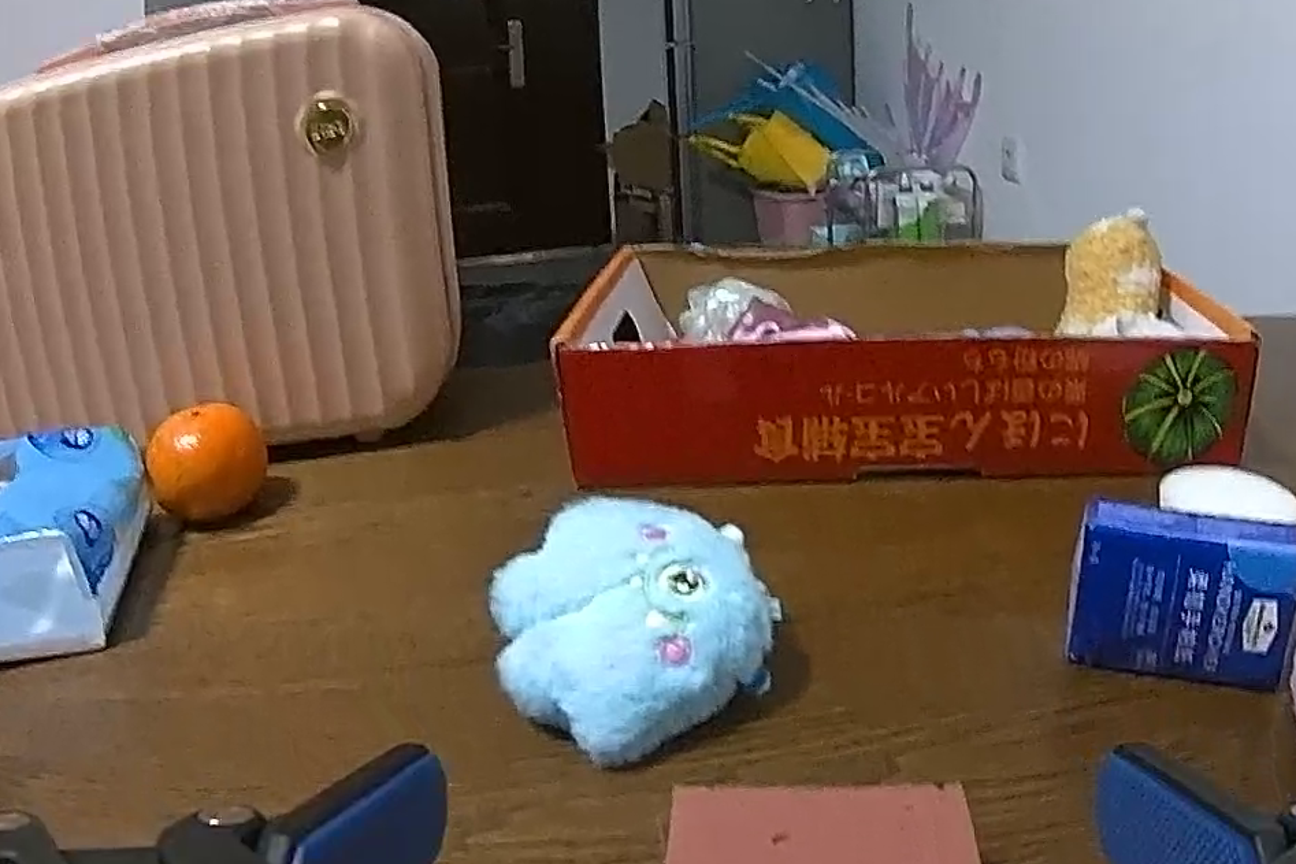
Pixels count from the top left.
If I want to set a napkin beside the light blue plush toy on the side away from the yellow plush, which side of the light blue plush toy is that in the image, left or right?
Left
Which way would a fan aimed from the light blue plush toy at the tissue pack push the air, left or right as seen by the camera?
Left
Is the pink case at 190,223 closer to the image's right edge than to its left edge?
No
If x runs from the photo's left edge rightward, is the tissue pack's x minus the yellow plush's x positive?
No
